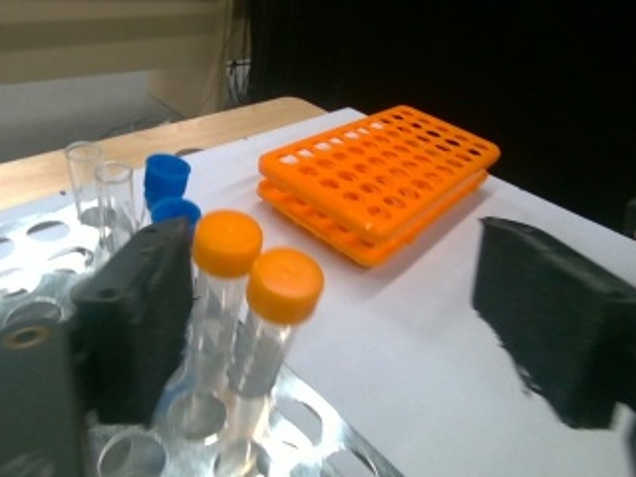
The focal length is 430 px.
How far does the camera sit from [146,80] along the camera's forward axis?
7.049 feet

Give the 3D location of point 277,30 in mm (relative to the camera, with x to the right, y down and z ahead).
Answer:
(-128, -646, 1332)

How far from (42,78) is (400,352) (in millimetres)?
1514

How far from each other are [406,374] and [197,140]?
1.170 ft

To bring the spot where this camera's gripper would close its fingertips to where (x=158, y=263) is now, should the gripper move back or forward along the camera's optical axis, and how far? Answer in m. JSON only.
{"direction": "back", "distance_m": 0.034}

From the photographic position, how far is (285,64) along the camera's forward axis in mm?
1400

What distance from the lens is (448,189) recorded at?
0.370 metres

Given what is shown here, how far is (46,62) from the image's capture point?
4.262ft

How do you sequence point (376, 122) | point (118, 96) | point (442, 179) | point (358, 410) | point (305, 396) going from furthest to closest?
point (118, 96)
point (376, 122)
point (442, 179)
point (358, 410)
point (305, 396)

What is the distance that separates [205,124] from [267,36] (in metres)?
0.943

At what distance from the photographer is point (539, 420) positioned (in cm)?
26.0

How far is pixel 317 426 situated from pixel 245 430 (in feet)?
0.081

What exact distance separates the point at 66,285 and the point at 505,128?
1.065 meters

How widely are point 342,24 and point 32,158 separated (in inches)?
42.88

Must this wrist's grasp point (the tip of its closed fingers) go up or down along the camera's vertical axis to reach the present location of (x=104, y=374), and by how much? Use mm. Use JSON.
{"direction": "down", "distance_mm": 20}

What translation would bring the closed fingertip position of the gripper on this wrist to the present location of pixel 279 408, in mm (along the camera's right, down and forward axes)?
(-16, 57, 37)

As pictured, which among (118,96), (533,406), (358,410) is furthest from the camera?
(118,96)

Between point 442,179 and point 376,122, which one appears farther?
point 376,122

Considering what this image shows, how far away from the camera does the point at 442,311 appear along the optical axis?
317 mm

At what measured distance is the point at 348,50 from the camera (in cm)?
128.9

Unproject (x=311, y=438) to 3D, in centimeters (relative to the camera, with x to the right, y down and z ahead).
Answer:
(-0.3, 6.7, 14.4)

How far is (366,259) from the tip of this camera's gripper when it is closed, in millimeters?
207

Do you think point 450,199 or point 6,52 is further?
point 6,52

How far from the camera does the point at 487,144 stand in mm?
455

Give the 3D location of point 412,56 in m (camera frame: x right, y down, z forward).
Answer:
(0.247, -0.480, 1.154)

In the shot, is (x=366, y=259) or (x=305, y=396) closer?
(x=305, y=396)

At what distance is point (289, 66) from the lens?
1406mm
